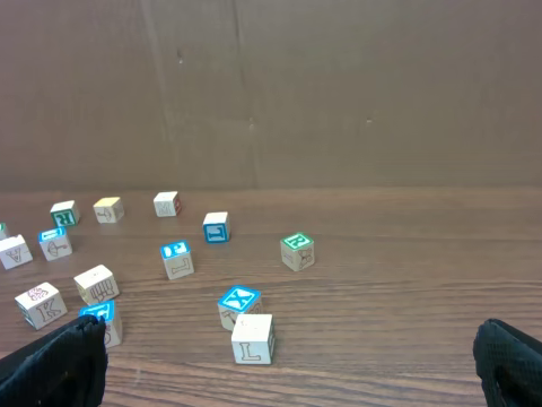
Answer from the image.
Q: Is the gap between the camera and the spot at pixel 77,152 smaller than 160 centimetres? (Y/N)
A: Y
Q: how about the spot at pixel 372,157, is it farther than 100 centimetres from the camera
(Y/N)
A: N
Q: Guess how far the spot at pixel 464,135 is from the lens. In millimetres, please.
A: Somewhere near 548 millimetres.
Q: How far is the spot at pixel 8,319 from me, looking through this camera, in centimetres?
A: It's 40.6 centimetres away.
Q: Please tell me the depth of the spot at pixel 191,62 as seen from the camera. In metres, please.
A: Close to 0.587 metres.
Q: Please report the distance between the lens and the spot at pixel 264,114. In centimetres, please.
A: 59.9 centimetres or so.
